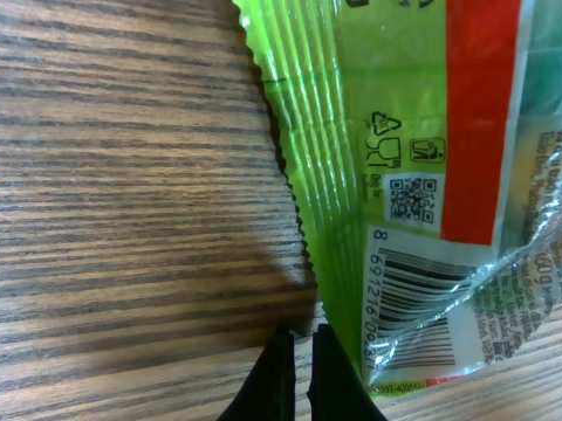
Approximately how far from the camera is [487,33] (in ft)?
0.187

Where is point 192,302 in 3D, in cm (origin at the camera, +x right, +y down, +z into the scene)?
(-1.9, 1.9, 8.2)

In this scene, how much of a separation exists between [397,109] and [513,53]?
2.0cm

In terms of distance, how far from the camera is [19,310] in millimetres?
70

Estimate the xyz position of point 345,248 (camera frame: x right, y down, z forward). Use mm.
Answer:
(14, 8, 79)

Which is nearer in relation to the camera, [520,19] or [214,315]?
[520,19]

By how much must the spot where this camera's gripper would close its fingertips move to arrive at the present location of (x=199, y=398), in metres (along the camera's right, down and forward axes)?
(-0.026, 0.013, 0.001)

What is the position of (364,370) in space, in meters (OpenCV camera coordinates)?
(0.020, 0.038, 0.089)

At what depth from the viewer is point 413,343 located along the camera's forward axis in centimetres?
8.7

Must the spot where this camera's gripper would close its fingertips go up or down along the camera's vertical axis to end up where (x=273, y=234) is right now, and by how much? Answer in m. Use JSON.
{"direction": "up", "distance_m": 0.029}

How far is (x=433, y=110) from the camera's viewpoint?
6.4 centimetres

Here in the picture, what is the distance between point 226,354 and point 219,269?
2.6 centimetres

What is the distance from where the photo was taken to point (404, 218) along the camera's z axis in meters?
0.073

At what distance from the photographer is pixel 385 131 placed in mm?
67

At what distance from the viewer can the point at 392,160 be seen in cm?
6.9

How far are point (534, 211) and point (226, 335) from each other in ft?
0.232

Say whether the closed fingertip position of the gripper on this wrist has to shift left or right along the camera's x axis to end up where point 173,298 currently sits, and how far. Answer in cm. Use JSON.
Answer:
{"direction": "left", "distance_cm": 2.7}

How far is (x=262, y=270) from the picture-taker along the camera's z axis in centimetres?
8.4

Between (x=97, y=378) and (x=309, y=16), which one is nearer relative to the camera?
(x=309, y=16)

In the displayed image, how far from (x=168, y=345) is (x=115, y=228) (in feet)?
0.103

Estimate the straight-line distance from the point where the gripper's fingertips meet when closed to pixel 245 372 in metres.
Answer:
0.016

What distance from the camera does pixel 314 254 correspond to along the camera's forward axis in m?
0.081

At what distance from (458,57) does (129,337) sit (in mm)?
82

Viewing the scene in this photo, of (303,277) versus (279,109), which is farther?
(303,277)

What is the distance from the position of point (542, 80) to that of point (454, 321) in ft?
0.176
